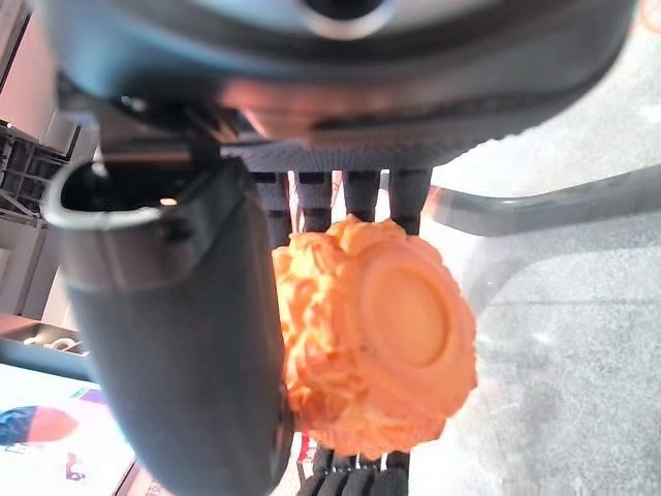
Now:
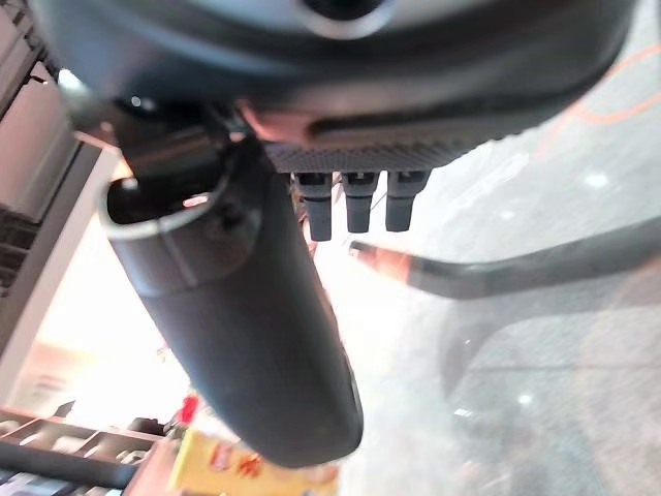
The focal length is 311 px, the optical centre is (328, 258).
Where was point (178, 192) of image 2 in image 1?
on the gripper
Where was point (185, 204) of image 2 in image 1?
moved
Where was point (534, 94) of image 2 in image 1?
on the gripper
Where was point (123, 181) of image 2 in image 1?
on the gripper
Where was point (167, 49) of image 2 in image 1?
on the gripper
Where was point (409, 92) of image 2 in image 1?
on the gripper
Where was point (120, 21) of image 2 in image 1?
on the gripper
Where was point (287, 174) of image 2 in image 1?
on the gripper
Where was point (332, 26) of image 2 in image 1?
moved
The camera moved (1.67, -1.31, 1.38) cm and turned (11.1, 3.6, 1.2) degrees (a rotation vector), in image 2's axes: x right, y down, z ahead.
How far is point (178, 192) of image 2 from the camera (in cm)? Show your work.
Match in image 1: it moves with the camera, so can't triangulate
Depth ≈ 4.5 cm
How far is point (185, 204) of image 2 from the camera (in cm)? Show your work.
Match in image 1: it moved, so can't triangulate
Depth ≈ 4.5 cm
